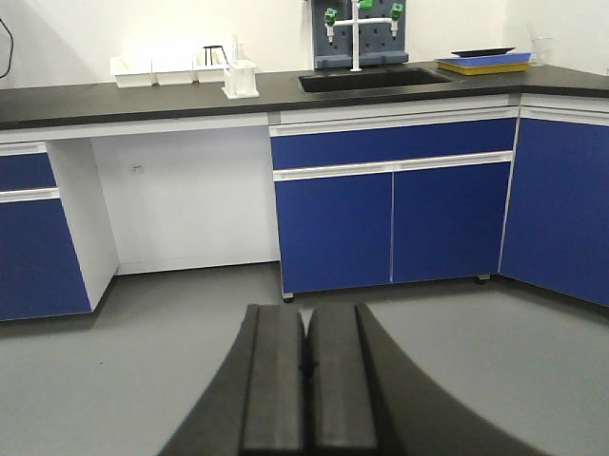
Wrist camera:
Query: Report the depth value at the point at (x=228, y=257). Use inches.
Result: around 78.8 inches
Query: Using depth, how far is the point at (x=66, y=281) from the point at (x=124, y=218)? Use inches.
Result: around 14.6 inches
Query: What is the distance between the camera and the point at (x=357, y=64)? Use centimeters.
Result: around 193.7 centimeters
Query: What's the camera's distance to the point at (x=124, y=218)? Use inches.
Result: around 74.6 inches
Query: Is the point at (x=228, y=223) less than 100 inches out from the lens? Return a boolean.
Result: true
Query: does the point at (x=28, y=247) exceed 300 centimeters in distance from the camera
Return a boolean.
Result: false
